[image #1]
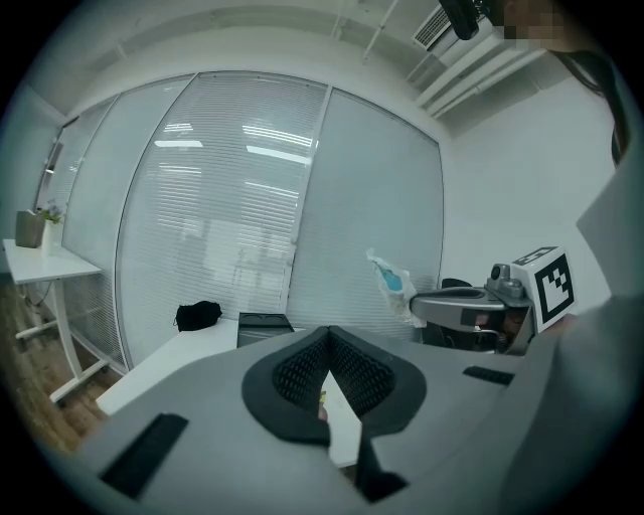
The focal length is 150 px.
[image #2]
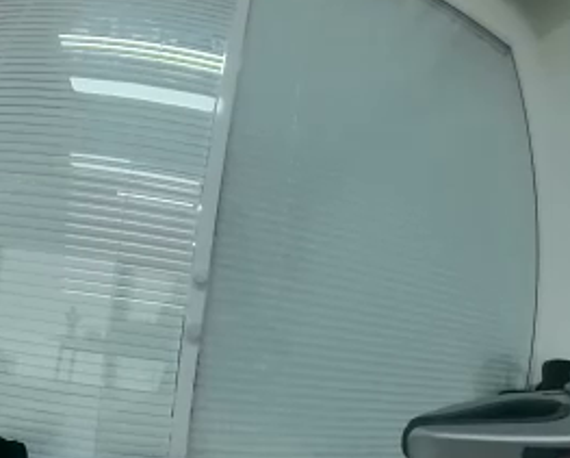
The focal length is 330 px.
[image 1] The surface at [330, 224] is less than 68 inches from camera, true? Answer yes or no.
Yes
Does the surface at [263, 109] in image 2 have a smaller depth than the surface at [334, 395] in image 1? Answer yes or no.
No
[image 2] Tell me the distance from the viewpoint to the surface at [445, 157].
37.4 inches
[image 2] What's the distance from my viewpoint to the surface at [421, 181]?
35.0 inches
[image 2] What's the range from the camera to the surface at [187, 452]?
20.1 inches
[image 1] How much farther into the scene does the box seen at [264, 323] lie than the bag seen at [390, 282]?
14.6 inches
